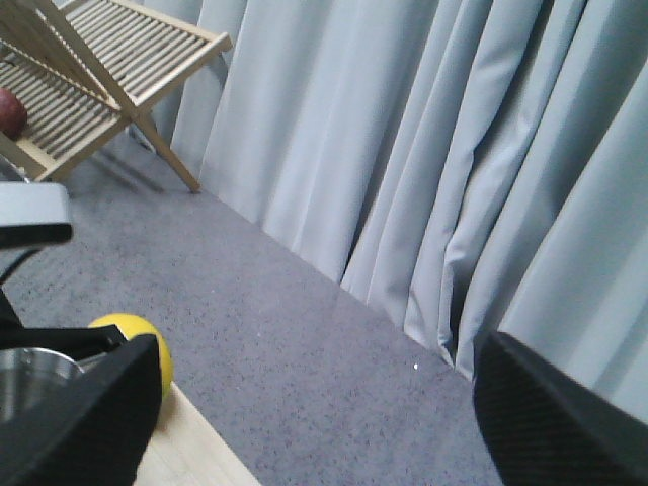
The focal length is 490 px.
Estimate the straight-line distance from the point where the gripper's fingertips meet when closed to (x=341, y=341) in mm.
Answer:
501

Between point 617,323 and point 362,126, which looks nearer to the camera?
point 617,323

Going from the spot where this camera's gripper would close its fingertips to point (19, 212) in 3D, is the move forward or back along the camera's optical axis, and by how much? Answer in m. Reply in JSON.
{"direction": "forward", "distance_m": 0.100}

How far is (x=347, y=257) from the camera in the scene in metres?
0.749

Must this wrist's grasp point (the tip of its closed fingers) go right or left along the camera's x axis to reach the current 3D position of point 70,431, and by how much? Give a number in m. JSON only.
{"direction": "left", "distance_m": 0.040}

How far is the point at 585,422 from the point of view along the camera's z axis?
0.257ft

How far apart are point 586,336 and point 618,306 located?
4.8cm

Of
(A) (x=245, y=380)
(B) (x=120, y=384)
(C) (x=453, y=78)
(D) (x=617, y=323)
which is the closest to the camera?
(B) (x=120, y=384)

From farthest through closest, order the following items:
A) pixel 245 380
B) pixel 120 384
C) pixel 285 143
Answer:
pixel 285 143
pixel 245 380
pixel 120 384

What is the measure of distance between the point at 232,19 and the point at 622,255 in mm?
689

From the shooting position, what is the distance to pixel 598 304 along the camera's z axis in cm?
54.1

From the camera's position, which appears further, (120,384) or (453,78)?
(453,78)

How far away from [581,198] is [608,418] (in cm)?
48.5

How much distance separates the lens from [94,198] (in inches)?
30.20

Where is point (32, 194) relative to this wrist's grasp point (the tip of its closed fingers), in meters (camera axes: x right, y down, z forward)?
(-0.133, -0.049, 0.108)

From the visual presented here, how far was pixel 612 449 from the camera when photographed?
7.1cm

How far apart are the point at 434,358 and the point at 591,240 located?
23.7cm

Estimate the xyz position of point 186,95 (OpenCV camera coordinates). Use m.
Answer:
(-0.261, -0.254, 0.925)

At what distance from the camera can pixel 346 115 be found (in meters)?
0.702

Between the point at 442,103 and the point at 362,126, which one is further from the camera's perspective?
the point at 362,126

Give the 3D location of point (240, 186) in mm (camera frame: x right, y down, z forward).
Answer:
(-154, -81, 879)

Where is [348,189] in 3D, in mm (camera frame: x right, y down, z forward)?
(31, -62, 716)

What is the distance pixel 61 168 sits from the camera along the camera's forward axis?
0.708m

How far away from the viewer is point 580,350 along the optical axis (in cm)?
55.5

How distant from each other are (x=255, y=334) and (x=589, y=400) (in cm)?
50.5

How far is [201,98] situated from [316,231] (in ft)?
1.142

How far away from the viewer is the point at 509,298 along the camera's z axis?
1.904 ft
